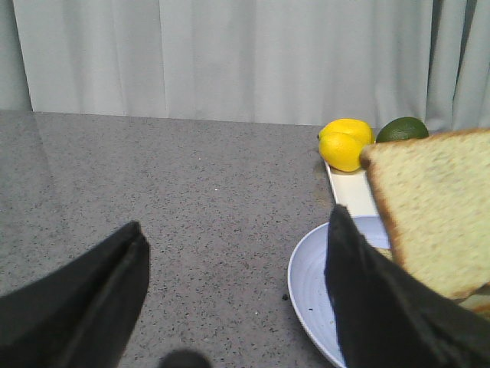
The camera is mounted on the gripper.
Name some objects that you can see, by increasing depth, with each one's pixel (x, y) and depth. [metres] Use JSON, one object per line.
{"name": "light blue plate", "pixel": [307, 289], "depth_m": 0.360}
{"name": "white tray", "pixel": [352, 190], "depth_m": 0.541}
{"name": "yellow lemon", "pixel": [341, 151], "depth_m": 0.555}
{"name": "yellow lemon", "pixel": [360, 129], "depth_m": 0.598}

